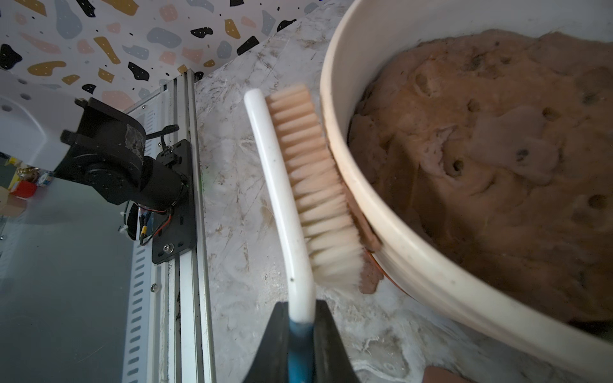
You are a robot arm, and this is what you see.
Operator: Checking: how far is the spot at (266, 306) from the spot at (208, 154), in centimeters?
Robot: About 26 centimetres.
Operator: The spot at (368, 243) — depth, in centimeters?
Robot: About 9 centimetres.
Operator: The spot at (208, 154) is it farther from camera than the spot at (131, 342)? Answer yes or no.
Robot: Yes.
Operator: Can you tell how far the spot at (266, 306) is from the camera, in centimeters?
Robot: About 24 centimetres.
Operator: How much distance lies between the spot at (368, 243) and the spot at (542, 38), point to point, in centimeters?
Robot: About 19 centimetres.
Operator: I'm wondering how far the spot at (131, 342) is from the spot at (329, 125). In centimeters, please.
Robot: About 37 centimetres.
Operator: please estimate depth for the spot at (542, 38)
In centimeters, please.
Robot: About 15 centimetres.
